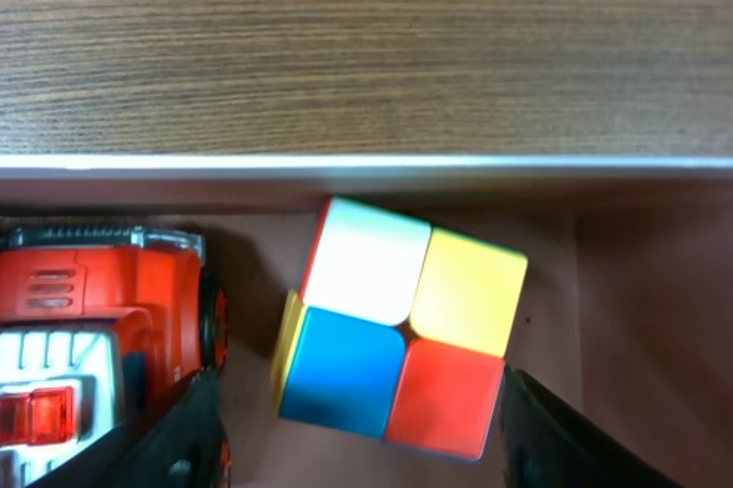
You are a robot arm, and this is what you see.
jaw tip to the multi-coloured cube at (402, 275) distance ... 1.1 inches
